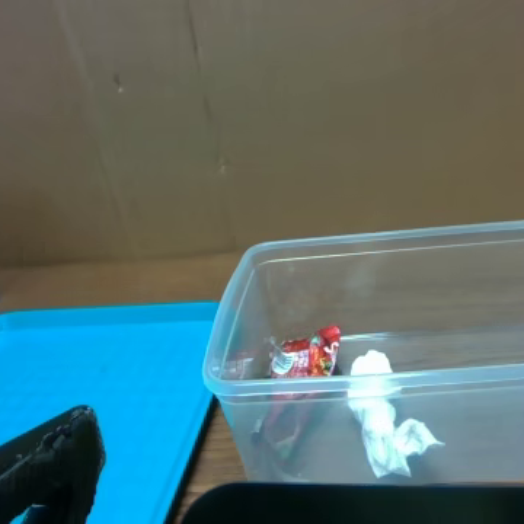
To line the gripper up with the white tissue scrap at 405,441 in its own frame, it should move 4.7 centimetres to the right and 14.2 centimetres down.
